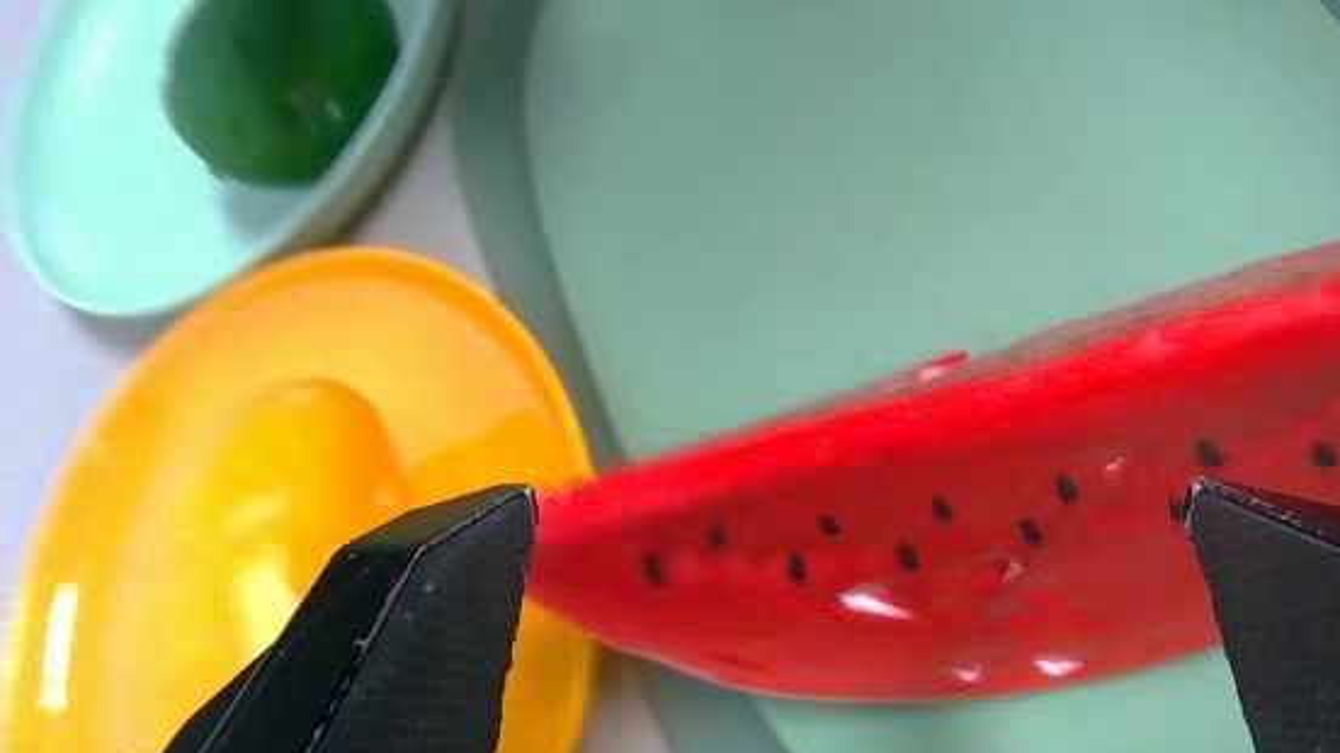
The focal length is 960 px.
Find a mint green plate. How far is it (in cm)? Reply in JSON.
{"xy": [110, 258], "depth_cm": 30.5}
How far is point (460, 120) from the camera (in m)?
0.273
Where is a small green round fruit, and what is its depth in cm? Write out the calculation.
Pixel: (282, 57)
Opposite edges: (197, 1), (360, 123)
Size in the image = sqrt((360 - 197)^2 + (123 - 1)^2) = 204 px
Physical size: about 5.4 cm
Distance from the camera = focal length * physical size / size in the image = 960 * 5.4 / 204 = 25.4 cm
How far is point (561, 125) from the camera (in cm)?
25.7
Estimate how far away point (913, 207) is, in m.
0.212
